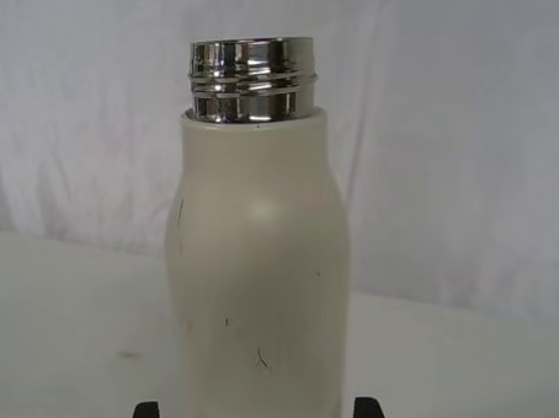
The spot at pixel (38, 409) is 0.0 centimeters above the work surface.
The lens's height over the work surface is 23.1 centimeters.
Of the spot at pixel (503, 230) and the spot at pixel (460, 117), the spot at pixel (460, 117) is higher.
